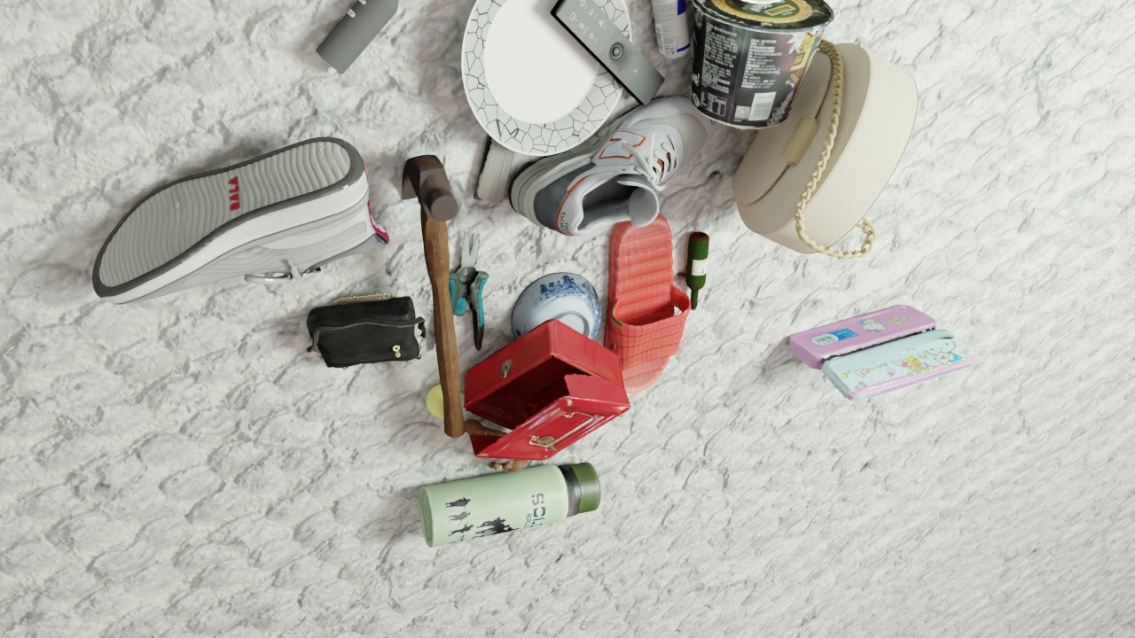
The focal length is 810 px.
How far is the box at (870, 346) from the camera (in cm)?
111.6
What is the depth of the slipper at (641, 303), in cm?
98.2
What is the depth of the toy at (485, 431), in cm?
101.5
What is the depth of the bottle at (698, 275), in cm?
100.1
